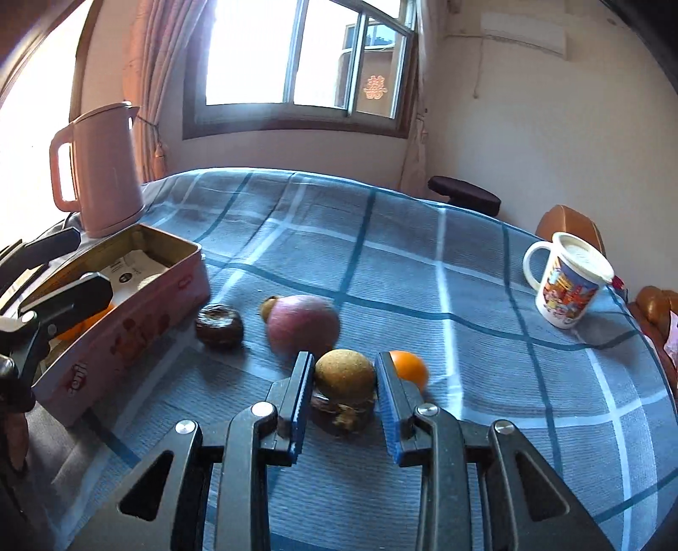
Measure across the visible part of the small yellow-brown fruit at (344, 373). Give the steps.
Actual span ≈ 2.4 cm
Endpoints: (341, 403), (348, 349)
Span in pixels = √((348 − 341)² + (403 − 349)²) = 54 px
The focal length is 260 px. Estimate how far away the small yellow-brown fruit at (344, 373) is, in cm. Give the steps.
Distance from the camera = focal length × actual span / span in pixels = 260 × 2.4 / 54 = 11.6 cm
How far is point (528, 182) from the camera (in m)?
1.65
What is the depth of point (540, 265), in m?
0.29
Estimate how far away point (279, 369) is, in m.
0.17
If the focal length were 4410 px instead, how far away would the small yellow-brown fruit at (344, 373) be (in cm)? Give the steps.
Distance from the camera = focal length × actual span / span in pixels = 4410 × 2.4 / 54 = 196.0 cm
